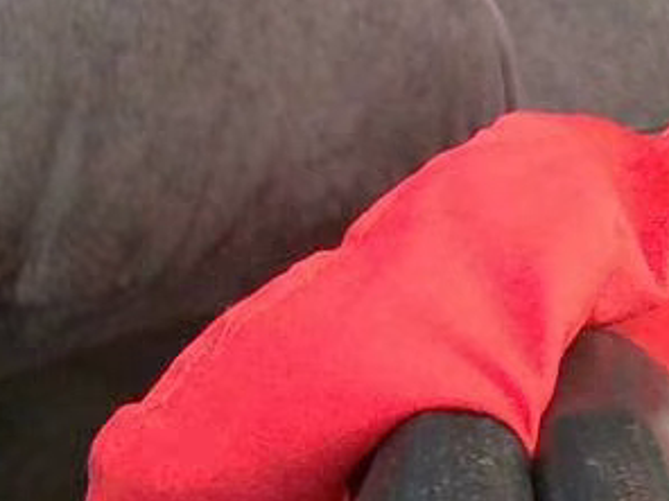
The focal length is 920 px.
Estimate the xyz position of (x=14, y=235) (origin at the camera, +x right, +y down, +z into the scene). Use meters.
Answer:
(-0.067, -0.003, 0.203)

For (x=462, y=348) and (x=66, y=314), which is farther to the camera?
(x=66, y=314)

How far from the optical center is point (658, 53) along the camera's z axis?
41.3 centimetres

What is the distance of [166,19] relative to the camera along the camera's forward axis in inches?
8.47

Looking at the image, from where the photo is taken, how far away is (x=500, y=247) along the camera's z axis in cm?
8.4

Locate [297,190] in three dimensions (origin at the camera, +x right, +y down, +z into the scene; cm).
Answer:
(-0.9, -1.5, 24.1)

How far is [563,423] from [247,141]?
0.552 ft

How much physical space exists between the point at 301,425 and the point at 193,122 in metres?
0.151

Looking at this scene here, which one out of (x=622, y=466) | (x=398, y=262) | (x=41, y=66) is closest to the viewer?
(x=622, y=466)

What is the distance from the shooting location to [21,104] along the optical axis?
0.198m

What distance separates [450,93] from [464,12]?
0.029 meters

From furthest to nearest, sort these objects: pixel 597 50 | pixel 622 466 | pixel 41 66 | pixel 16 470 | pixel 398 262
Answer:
pixel 597 50
pixel 16 470
pixel 41 66
pixel 398 262
pixel 622 466

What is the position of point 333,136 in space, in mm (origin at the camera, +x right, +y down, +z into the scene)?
(0, -29, 243)

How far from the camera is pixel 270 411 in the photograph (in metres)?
0.078

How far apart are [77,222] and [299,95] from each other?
0.062 meters

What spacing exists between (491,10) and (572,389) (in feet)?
0.788

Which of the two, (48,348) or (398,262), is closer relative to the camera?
(398,262)

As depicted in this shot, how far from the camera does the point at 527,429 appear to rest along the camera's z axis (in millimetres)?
68

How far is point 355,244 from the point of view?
94mm

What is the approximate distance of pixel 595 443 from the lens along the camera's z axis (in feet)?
0.212

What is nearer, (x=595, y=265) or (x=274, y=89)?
(x=595, y=265)

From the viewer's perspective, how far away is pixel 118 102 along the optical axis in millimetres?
208
